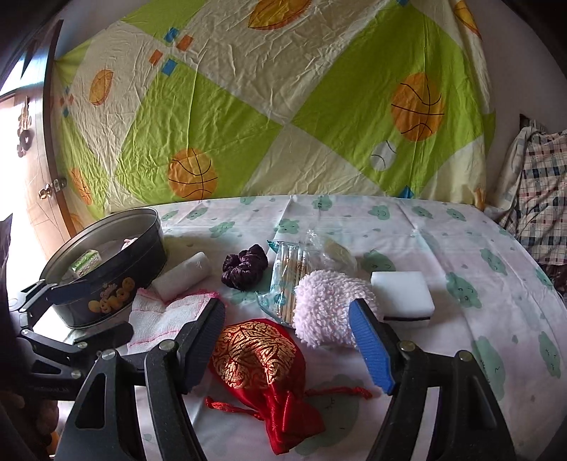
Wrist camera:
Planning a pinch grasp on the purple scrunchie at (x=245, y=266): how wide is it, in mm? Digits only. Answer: 57
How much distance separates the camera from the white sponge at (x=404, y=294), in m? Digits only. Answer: 0.173
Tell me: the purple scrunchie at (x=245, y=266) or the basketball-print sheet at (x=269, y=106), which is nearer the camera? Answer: purple scrunchie
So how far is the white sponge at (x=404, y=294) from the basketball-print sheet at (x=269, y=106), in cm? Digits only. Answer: 41.2
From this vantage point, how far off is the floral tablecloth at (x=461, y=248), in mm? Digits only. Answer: 260
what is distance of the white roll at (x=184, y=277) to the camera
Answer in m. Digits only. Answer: 0.235
